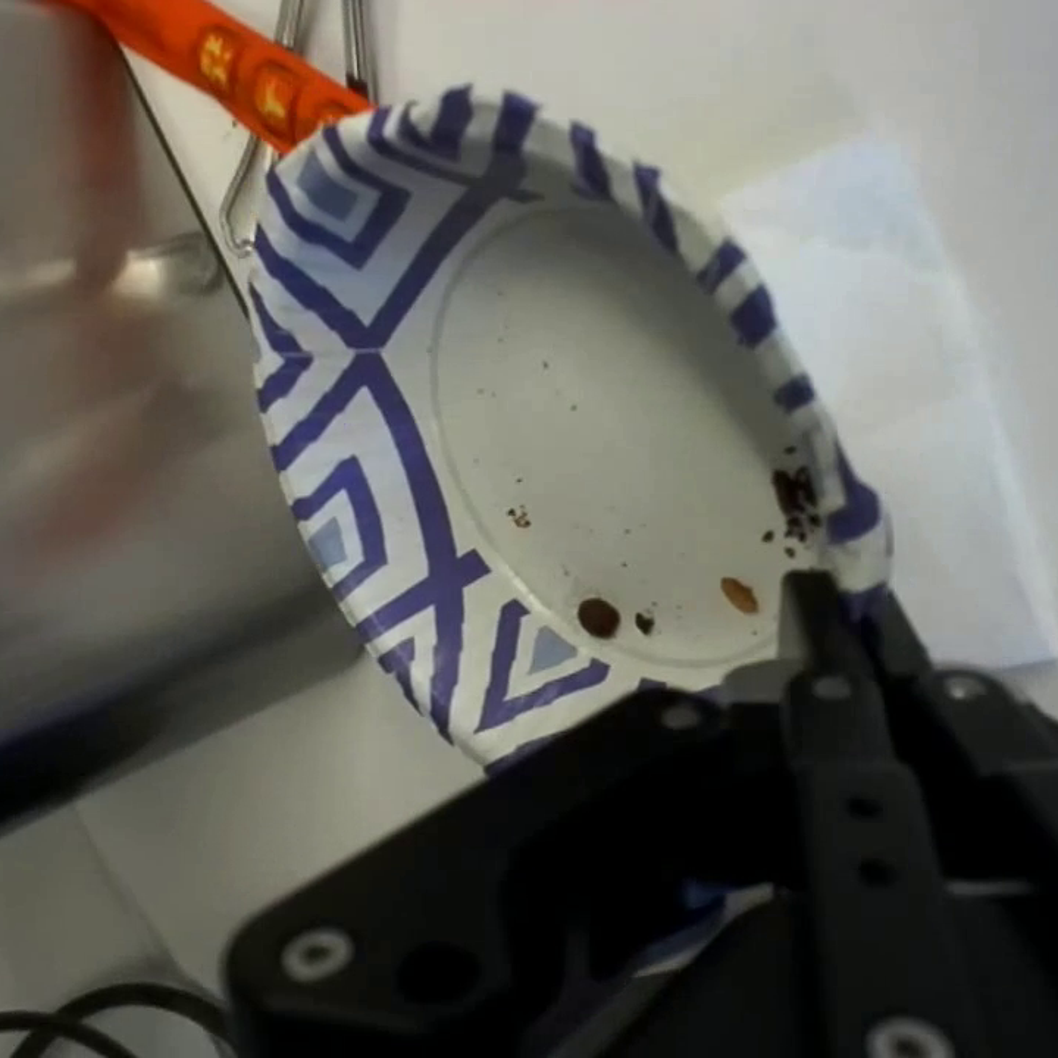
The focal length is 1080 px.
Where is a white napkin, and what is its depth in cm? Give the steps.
Location: (832, 225)
Edges: (801, 159), (1028, 662)
Apparent size = √((1028 - 801)² + (662 - 159)²) = 552 px
Physical size ≈ 12.7 cm
Distance from the camera = focal length · physical size / apparent size = 1080 · 12.7 / 552 = 24.8 cm
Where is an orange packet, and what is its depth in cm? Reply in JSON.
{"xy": [296, 100], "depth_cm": 30.5}
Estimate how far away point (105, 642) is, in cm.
27.4
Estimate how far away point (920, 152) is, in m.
0.23
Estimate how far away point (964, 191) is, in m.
0.23
